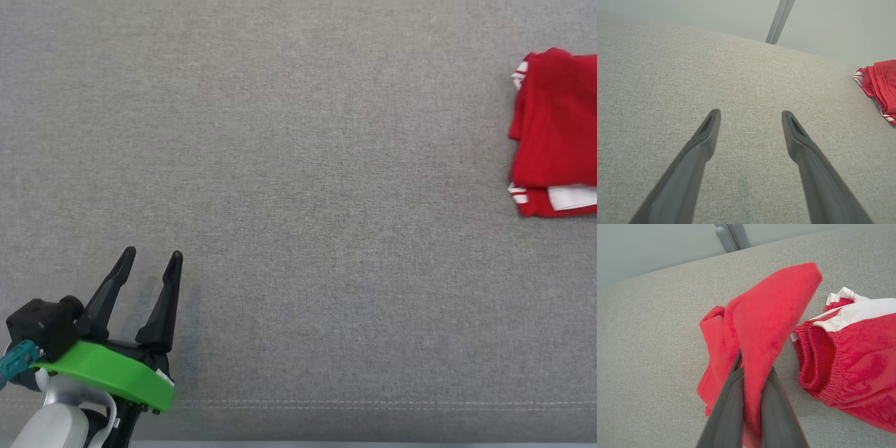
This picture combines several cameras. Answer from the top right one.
What's the depth to the slanted metal bar seen at (779, 20) (centimetres)?
=> 63.7
What depth does the camera see point (665, 128) at (centimetres)?
=> 16.7
What is the depth value of point (754, 84) (centimetres)?
=> 25.2
From where the camera stands, is point (888, 114) or point (696, 94) closer?
=> point (696, 94)
Depth difference? point (645, 152) vs. point (681, 204). Use centimetres.
=> 8.9
